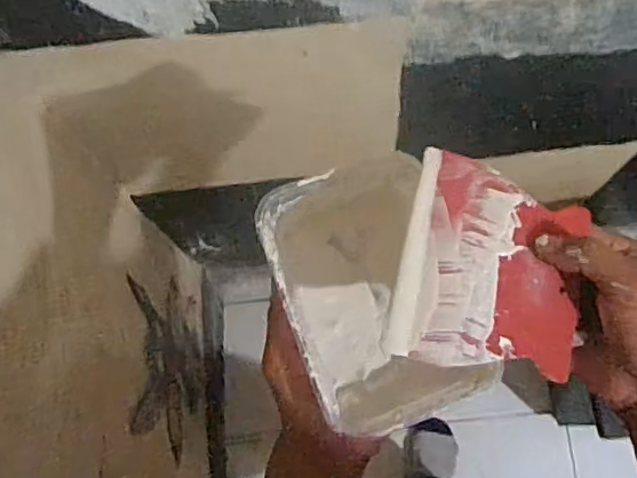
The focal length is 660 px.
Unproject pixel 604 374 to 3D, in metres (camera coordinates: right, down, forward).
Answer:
(0.169, 0.080, 0.382)

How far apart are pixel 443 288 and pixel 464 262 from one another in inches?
0.80

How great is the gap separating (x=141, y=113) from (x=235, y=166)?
15.4cm

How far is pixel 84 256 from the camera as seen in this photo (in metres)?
0.81

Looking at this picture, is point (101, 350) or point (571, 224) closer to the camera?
point (571, 224)

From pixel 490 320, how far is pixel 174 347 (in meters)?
0.86

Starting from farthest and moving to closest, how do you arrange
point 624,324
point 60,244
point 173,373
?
point 173,373 → point 60,244 → point 624,324

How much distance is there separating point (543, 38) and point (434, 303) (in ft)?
1.42

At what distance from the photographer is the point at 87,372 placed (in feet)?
2.57

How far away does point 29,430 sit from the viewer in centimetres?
64.5

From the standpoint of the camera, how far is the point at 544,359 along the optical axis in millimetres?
367

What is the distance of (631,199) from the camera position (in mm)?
1377

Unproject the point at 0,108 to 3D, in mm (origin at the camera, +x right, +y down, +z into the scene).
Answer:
(-294, -121, 629)

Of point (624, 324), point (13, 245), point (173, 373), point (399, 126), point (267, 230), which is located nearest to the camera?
point (624, 324)

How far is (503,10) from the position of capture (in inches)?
24.95

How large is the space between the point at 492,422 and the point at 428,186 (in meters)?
1.04

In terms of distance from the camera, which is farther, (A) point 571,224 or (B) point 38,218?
(B) point 38,218

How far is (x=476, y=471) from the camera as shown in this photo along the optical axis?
1.30m

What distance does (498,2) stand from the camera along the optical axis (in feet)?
2.03

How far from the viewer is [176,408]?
1112 millimetres

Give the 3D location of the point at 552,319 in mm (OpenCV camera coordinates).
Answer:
(134, 46, 372)

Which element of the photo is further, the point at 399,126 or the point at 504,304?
the point at 399,126

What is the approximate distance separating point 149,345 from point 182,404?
0.17 m
